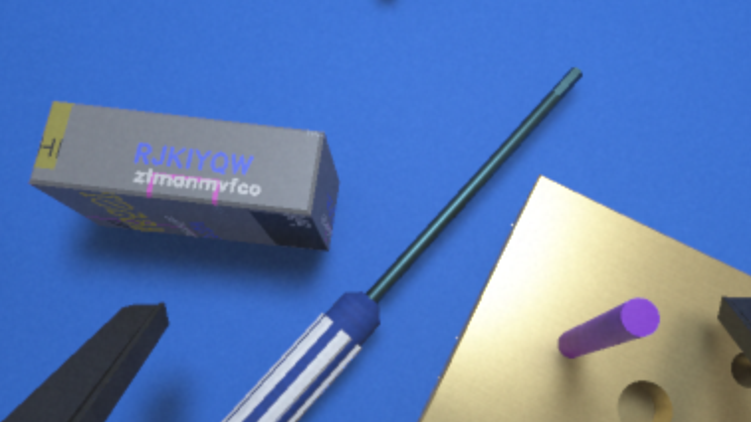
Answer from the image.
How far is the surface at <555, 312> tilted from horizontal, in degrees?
0

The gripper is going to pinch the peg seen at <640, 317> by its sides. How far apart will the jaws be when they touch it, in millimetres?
6

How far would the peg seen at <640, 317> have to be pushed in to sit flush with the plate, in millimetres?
41

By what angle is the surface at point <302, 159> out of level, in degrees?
0

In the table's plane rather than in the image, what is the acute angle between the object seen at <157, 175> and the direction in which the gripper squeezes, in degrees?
7

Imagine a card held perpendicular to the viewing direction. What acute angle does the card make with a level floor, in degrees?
17

